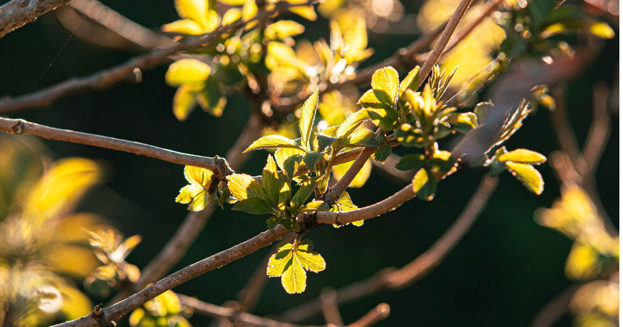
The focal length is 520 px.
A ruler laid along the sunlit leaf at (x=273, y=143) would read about 2.5 cm.
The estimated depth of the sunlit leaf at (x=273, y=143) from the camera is 23.5 cm.
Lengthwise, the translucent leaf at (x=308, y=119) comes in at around 2.7 cm.
